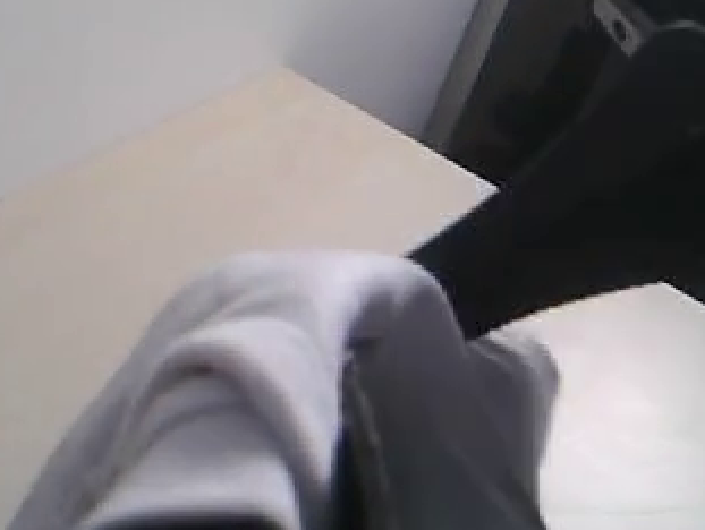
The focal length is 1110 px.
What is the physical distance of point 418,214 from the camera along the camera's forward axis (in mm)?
978

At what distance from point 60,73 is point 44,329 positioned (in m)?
0.18

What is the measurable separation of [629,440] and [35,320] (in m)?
0.42

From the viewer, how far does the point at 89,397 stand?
69.1 cm

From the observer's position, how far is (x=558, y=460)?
0.78 meters

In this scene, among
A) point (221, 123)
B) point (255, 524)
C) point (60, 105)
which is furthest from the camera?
point (221, 123)

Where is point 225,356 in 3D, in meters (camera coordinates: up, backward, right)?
(-0.008, -0.098, -0.011)

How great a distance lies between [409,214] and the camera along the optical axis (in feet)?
3.20

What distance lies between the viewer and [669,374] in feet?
2.93

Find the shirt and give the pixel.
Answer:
[230, 383]

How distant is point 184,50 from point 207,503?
0.85 meters

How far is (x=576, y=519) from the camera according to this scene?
2.422 feet

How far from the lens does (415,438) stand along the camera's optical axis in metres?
0.10

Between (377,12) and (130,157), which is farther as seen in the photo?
(377,12)

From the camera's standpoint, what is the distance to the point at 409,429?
0.317ft

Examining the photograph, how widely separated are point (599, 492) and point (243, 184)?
14.55 inches

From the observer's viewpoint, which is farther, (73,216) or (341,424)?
(73,216)

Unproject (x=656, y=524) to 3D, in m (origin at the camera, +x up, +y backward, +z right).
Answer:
(-0.163, -0.759, 0.193)
